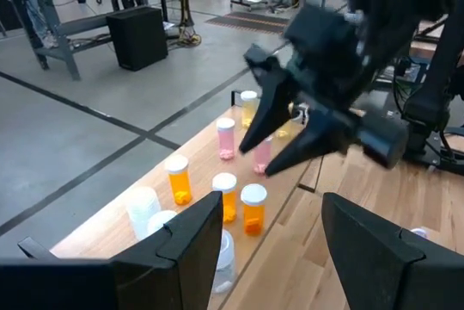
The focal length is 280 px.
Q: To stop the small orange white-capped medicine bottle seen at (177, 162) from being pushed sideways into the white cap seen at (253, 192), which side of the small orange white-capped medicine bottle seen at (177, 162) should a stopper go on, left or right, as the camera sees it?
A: right
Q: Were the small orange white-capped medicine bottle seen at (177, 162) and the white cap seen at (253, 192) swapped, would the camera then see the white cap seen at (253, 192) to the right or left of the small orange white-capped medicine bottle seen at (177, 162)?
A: left
